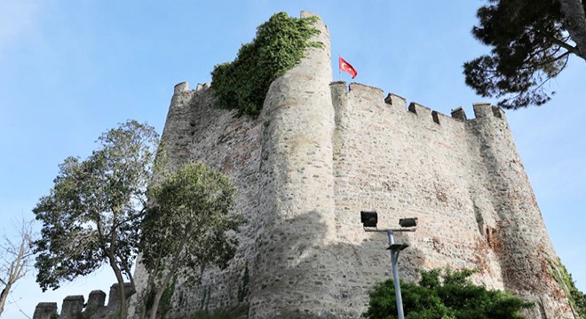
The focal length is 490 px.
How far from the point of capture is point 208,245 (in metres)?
14.5

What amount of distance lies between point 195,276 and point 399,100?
10.5 metres

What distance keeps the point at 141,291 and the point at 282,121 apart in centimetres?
817

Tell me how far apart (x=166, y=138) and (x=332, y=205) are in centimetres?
985

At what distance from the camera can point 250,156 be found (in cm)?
1828

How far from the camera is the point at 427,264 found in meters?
16.3

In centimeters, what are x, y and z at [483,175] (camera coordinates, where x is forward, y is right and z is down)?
(2053, 797, 65)

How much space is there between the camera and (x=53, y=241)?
43.0ft

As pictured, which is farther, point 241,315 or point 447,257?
point 447,257

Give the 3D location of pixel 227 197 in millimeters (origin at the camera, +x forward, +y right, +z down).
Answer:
(14258, -1895, 1096)

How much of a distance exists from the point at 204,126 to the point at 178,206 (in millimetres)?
8643

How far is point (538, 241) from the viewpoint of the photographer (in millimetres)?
18875

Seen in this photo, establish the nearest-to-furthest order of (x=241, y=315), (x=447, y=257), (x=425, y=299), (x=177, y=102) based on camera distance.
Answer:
1. (x=425, y=299)
2. (x=241, y=315)
3. (x=447, y=257)
4. (x=177, y=102)

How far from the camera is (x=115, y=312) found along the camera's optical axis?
17.5 metres

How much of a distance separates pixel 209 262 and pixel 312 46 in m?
8.87

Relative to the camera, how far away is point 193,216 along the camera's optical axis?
13.7 m

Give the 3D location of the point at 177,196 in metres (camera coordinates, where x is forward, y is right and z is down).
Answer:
(13.69, -3.23, 1.03)

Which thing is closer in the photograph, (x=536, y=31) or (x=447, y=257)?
(x=536, y=31)

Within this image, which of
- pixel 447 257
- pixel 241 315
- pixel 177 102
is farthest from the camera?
pixel 177 102

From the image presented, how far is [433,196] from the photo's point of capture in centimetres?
1827

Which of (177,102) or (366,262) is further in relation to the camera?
(177,102)

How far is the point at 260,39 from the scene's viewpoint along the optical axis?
19.6 meters

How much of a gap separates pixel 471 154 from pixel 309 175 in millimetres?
9099
